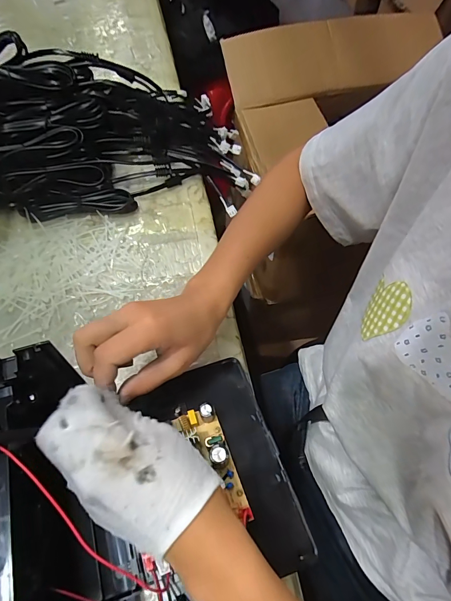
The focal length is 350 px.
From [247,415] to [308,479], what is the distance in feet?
0.580

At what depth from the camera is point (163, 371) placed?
11.01 inches

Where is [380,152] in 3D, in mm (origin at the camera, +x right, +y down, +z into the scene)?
(129, -120, 310)

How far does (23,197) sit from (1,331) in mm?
190

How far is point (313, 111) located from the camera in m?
0.762

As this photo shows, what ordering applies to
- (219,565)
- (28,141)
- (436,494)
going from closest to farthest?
(219,565)
(436,494)
(28,141)

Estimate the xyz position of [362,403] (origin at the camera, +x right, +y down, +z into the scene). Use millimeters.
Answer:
(126, 97, 316)

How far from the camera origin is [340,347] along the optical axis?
1.291 ft

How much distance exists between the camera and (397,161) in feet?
0.980

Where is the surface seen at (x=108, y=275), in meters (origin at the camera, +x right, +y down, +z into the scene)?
(-0.140, -0.026, 0.422)

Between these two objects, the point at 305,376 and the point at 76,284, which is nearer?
the point at 76,284

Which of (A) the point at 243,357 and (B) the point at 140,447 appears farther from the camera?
(A) the point at 243,357

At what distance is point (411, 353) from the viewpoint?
0.829ft

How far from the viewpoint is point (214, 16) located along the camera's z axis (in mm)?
1174

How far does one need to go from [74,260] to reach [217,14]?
1109mm

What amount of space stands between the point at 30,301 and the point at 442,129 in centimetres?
41.7

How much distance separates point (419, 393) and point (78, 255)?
15.39 inches

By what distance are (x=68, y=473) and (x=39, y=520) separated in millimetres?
107

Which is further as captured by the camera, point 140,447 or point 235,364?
point 235,364

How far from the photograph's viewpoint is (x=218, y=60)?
1206 millimetres

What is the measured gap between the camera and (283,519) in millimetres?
273

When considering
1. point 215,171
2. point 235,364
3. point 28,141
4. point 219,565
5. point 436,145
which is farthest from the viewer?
point 215,171

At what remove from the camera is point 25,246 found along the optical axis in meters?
0.441
